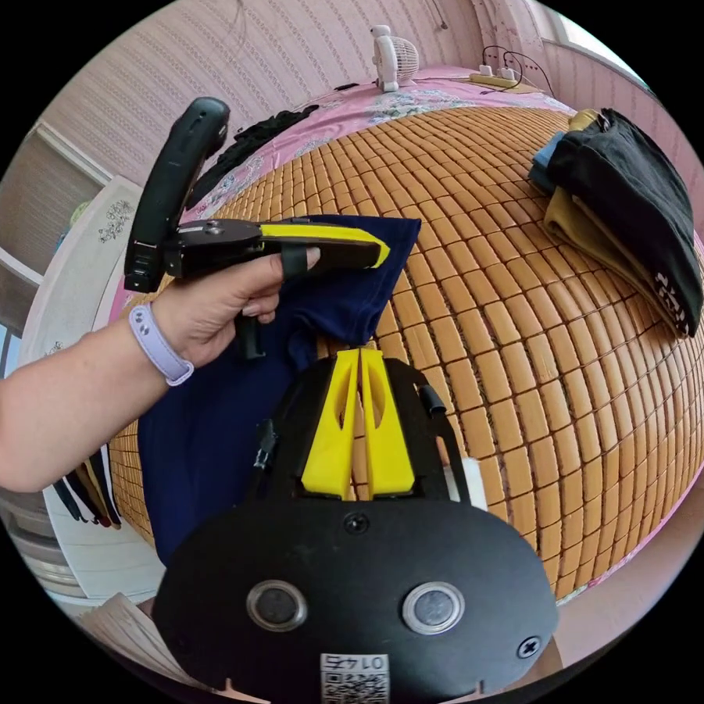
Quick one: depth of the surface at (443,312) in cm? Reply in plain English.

About 18.8 centimetres.

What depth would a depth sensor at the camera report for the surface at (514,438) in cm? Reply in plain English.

13.8 centimetres.

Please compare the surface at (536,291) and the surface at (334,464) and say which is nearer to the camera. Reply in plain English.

the surface at (334,464)

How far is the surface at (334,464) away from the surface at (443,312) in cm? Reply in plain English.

Looks like 16.8 centimetres.

